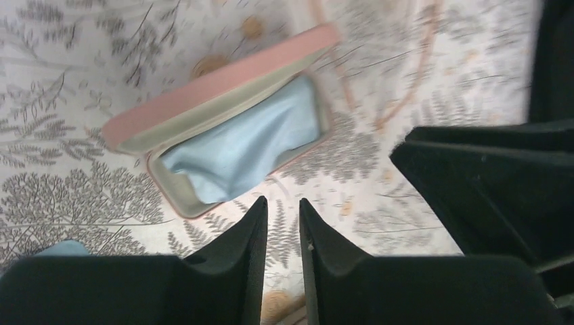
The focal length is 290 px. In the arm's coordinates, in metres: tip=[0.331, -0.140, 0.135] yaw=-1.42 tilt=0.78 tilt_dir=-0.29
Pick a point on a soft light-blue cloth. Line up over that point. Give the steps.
Soft light-blue cloth: pixel (226, 159)
Where the gripper would land: (234, 164)
Offset right in the picture ≈ -0.006 m
Offset up in the picture ≈ 0.005 m
Picture right, in the arm's axes = (cos(yaw), sin(yaw)) = (cos(-1.42), sin(-1.42)) = (0.150, -0.989)
Picture up, in the arm's axes = (-sin(yaw), cos(yaw)) = (0.989, 0.150)
Move = offset right * picture right + offset up * picture up = -0.006 * (0.150, -0.989) + 0.005 * (0.989, 0.150) = (0.004, 0.007) m
New position = tip + move = (0.331, -0.140) + (0.004, 0.007) = (0.335, -0.133) m
Distance to move = sqrt(0.004^2 + 0.007^2) = 0.008 m
Lined up before moving (within 0.02 m)? 0.008 < 0.02, so yes
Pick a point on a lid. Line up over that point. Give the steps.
Lid: pixel (226, 91)
Where the gripper would land: (234, 164)
Offset right in the picture ≈ -0.019 m
Offset up in the picture ≈ 0.057 m
Picture right, in the arm's axes = (cos(yaw), sin(yaw)) = (cos(-1.42), sin(-1.42)) = (0.150, -0.989)
Picture up, in the arm's axes = (-sin(yaw), cos(yaw)) = (0.989, 0.150)
Move = offset right * picture right + offset up * picture up = -0.019 * (0.150, -0.989) + 0.057 * (0.989, 0.150) = (0.054, 0.027) m
New position = tip + move = (0.331, -0.140) + (0.054, 0.027) = (0.385, -0.113) m
Distance to move = sqrt(0.054^2 + 0.027^2) = 0.060 m
Lined up before moving (within 0.02 m)? 0.060 >= 0.02, so no
